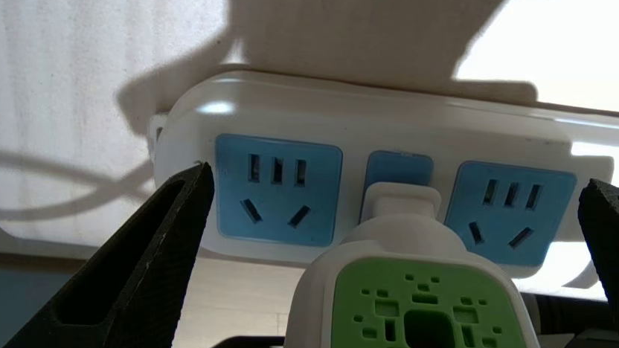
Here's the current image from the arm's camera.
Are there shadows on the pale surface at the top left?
Yes, dark shadows fall across the pale surface there.
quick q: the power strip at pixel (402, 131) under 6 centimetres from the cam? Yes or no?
No
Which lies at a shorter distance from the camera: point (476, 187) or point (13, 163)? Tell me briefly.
Should be point (476, 187).
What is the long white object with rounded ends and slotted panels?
A power strip.
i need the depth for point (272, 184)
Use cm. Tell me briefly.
The camera is 13.6 centimetres from point (272, 184).
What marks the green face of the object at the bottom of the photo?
It has a pattern of small dark green squares and rectangles around a larger dark opening.
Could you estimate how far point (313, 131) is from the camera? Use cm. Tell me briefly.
Close to 12.8 centimetres.
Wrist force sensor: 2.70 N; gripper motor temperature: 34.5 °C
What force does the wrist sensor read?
2.70 N
